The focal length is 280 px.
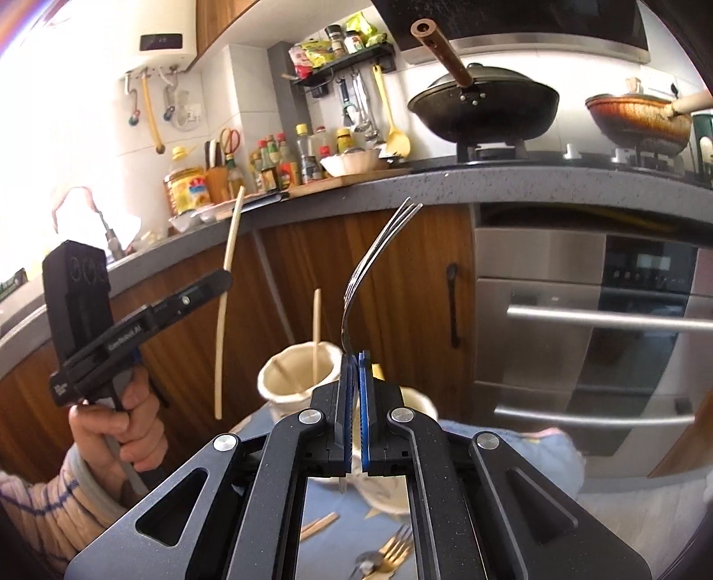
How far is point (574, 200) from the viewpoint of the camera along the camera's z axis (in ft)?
0.774

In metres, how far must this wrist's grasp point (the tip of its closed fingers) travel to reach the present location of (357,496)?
0.217

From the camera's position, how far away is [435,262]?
1.349 ft

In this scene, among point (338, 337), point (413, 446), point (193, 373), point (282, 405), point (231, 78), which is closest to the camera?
point (413, 446)

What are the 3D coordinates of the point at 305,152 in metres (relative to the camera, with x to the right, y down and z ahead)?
(-0.175, -0.488, 0.841)

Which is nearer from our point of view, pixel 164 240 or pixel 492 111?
pixel 492 111

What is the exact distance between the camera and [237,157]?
872mm

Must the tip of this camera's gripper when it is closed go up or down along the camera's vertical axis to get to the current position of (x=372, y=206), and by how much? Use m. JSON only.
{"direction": "up", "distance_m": 0.168}

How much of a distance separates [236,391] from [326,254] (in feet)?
1.271

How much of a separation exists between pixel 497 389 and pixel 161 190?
1.214 m

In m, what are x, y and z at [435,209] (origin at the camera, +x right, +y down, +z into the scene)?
(0.112, -0.124, 0.372)

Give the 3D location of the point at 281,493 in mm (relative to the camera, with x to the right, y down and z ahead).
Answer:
(-17, 45, 48)

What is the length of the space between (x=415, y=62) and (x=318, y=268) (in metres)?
0.781

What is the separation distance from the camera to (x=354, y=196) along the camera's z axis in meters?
0.402

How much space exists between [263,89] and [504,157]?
977mm

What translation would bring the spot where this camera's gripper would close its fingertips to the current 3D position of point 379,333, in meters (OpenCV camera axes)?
(0.043, 0.039, 0.413)

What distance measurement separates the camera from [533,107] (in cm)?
34.2

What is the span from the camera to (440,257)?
1.320ft

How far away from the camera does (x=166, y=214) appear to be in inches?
32.25

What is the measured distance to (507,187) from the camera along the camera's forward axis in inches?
11.00

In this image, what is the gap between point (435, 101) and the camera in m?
0.420

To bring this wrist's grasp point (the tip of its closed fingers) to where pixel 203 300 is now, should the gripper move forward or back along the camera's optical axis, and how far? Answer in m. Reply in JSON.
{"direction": "forward", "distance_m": 0.047}

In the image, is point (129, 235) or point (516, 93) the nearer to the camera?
point (516, 93)

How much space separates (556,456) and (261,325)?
641mm

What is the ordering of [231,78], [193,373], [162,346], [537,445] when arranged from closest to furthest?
[537,445] → [162,346] → [193,373] → [231,78]

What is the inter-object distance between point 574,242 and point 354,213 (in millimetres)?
348
